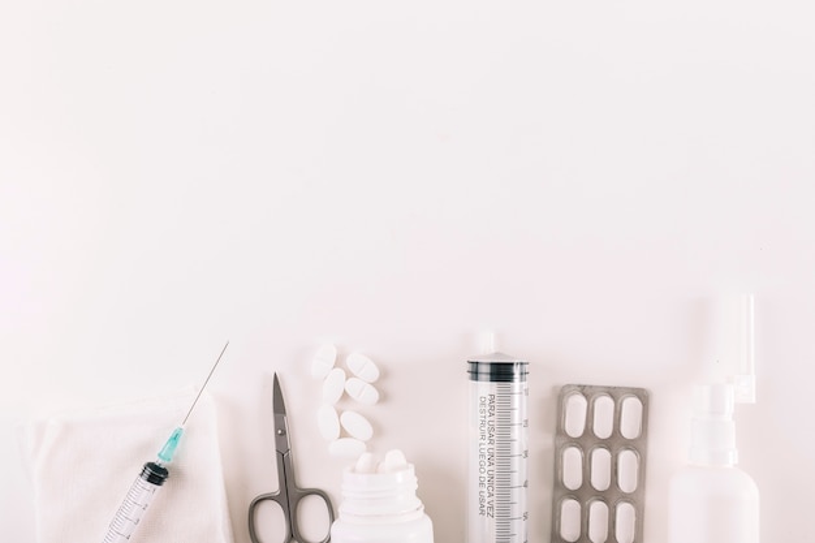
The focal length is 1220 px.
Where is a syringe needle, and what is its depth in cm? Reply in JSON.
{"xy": [180, 430], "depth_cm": 55.6}
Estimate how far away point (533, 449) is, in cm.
55.3
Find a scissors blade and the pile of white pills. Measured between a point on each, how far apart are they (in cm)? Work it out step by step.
Scissors blade: pixel (280, 419), depth ≈ 56.1 cm
Pile of white pills: pixel (335, 388), depth ≈ 55.8 cm
Difference in the image plane ≈ 2.9 cm
Depth difference = 56.1 − 55.8 = 0.3 cm
Total distance = √(difference in the image plane² + depth difference²) = √(2.9² + 0.3²) = 2.9 cm
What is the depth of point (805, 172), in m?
0.544
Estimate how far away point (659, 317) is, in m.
0.547
